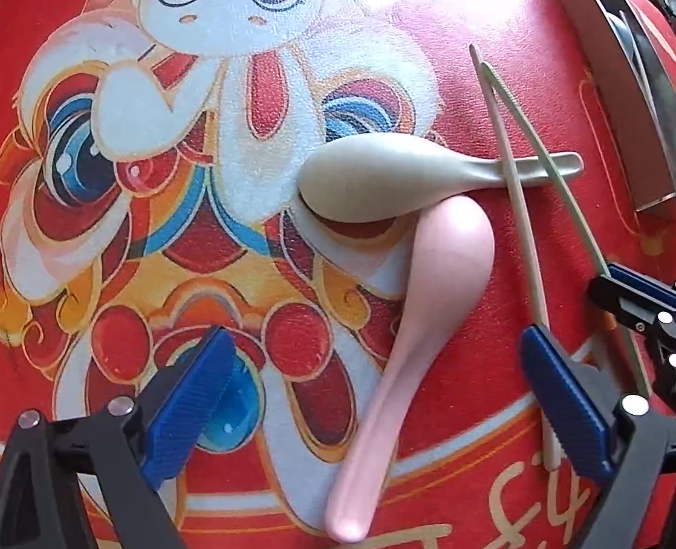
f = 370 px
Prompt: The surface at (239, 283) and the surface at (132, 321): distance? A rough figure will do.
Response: about 43 millimeters

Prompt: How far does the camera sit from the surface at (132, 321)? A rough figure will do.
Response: about 119 millimeters

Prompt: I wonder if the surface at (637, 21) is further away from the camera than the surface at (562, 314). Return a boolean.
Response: true

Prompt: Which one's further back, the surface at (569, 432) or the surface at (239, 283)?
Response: the surface at (239, 283)

